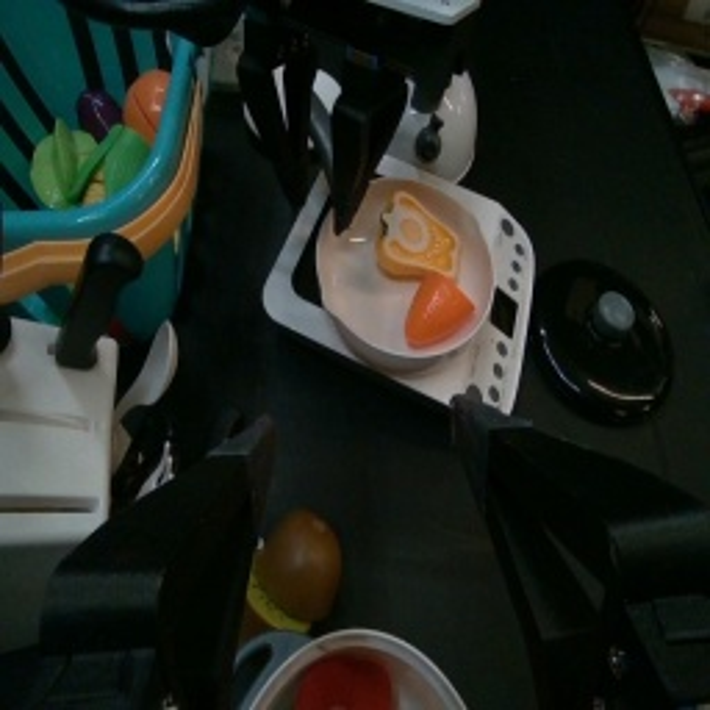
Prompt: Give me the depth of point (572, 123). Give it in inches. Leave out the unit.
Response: 18.3

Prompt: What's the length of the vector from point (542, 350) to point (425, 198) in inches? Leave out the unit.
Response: 4.9

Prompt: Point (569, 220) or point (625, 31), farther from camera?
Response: point (625, 31)

